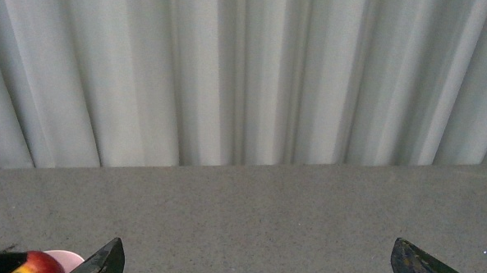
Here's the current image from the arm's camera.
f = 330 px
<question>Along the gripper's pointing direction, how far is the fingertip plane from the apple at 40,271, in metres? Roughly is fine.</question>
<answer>0.18 m</answer>
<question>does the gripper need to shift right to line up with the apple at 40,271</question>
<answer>no</answer>
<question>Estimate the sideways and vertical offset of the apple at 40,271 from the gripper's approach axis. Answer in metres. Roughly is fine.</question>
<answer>0.22 m to the left, 0.21 m down</answer>
